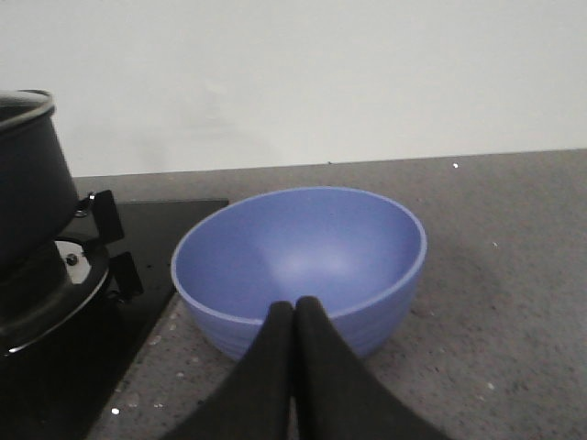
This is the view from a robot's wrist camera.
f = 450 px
Point (505, 412) and point (265, 280): how much farther off is the second one, in cm? Reply in plain English.
Depth-wise, point (265, 280) exceeds point (505, 412) by 9.8 cm.

Along the viewing direction, how far away is point (382, 319), in cm? Reply in plain English.
The distance from the camera to point (382, 319) comes out to 22.1 cm.

Point (221, 233) and point (250, 106): which is further from the camera? Reply in plain English.
Of point (221, 233) and point (250, 106), the camera is farther from point (250, 106).

